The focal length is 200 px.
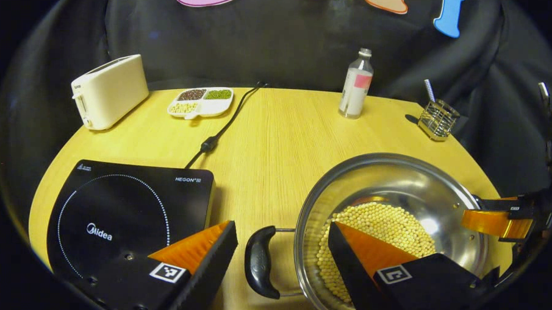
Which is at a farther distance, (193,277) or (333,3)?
(333,3)

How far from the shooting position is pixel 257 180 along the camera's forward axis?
11.26 inches

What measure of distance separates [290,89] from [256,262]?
1.780ft

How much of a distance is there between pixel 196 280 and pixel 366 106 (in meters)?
0.563

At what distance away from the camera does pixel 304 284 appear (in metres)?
0.113

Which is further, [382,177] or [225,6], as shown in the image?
[225,6]

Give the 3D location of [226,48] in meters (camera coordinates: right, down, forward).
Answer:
(-0.154, -0.364, 0.496)

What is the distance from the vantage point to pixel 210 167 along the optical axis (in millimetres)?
302

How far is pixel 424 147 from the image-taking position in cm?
35.8

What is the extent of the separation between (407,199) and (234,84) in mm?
588

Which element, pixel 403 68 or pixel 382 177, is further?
pixel 403 68

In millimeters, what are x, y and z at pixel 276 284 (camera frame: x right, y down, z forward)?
(-2, 160, 167)

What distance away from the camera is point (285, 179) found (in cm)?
29.0

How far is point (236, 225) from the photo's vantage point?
0.227 m

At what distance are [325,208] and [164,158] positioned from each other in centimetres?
28.0

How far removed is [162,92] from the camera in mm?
530

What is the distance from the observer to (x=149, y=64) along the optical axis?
53.2 centimetres

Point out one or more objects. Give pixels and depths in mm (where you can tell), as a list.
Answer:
- black induction cooktop (125, 209): 166 mm
- straw (430, 91): 358 mm
- steel pot (382, 178): 226 mm
- cream toaster (110, 90)
- small bottle (355, 84): 378 mm
